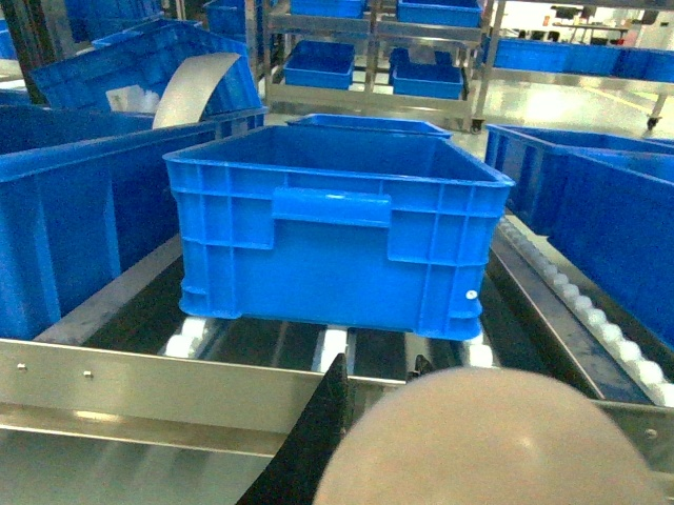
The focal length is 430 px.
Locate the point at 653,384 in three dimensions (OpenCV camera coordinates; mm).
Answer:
(292, 113, 402)

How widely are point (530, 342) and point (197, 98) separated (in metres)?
0.595

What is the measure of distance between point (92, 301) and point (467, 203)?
357 millimetres

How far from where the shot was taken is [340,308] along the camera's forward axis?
416 mm

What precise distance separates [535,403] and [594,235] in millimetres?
624

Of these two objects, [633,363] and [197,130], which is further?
[197,130]

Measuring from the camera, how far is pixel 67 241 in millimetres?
383

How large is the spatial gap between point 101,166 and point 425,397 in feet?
1.412

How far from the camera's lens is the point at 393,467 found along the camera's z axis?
69 millimetres

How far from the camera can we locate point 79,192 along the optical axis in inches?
15.20

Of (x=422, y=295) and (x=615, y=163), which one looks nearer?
(x=422, y=295)

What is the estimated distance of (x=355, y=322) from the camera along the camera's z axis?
1.386 ft

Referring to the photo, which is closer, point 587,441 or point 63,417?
point 587,441

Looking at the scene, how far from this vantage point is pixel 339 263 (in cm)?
39.4

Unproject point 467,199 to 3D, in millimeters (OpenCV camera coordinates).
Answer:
(103, -56, 361)

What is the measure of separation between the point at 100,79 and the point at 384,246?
0.658m

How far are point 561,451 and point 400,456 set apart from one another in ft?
0.084

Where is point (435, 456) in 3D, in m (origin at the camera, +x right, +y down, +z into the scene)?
(0.014, 0.031, 0.068)

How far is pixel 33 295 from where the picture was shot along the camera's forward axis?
1.153 feet

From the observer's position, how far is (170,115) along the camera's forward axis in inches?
26.74

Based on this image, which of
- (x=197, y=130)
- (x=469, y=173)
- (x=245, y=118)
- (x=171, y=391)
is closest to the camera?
(x=171, y=391)

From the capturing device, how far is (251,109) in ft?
3.114

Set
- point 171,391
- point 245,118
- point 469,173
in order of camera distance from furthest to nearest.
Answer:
point 245,118 > point 469,173 > point 171,391
